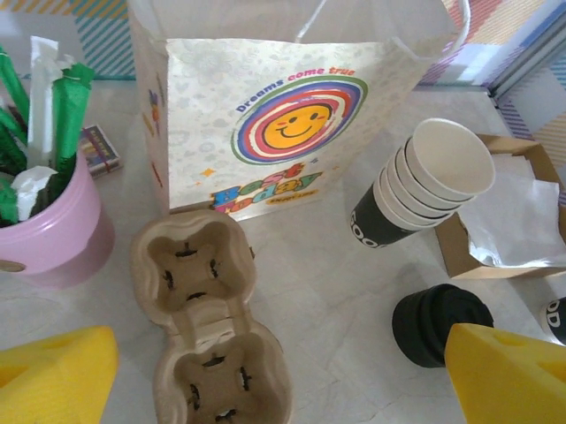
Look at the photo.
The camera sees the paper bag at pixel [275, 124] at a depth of 26.9 cm.
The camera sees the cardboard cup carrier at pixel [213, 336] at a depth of 29.7 cm.
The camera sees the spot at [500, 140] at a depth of 56.1 cm.
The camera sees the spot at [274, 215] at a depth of 45.2 cm.
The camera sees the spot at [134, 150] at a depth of 44.1 cm.
